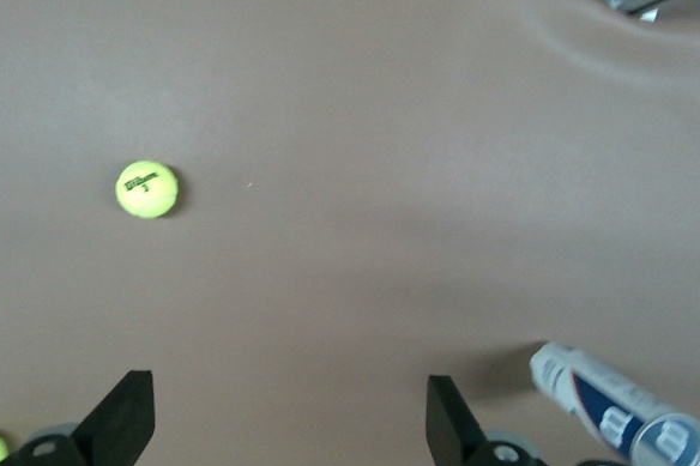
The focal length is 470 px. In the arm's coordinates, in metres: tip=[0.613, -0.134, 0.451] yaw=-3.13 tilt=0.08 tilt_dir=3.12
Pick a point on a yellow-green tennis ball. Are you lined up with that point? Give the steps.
Yellow-green tennis ball: pixel (146, 185)
Where the gripper would land: (285, 242)
Offset right in the picture ≈ -0.158 m
Offset up in the picture ≈ 0.079 m
Picture right, in the arm's axes = (cos(yaw), sin(yaw)) = (cos(-3.13), sin(-3.13)) = (-1.000, -0.012)
Picture up, in the arm's axes = (-sin(yaw), cos(yaw)) = (0.012, -1.000)
Move = offset right × picture right + offset up × picture up = -0.158 × (-1.000, -0.012) + 0.079 × (0.012, -1.000) = (0.159, -0.077) m
Target = tip + move = (0.613, -0.134) + (0.159, -0.077) = (0.772, -0.211) m
Distance to move = √(0.159² + (-0.077)²) = 0.177 m
Lined up (within 0.02 m)? 0.177 ≥ 0.02, so no
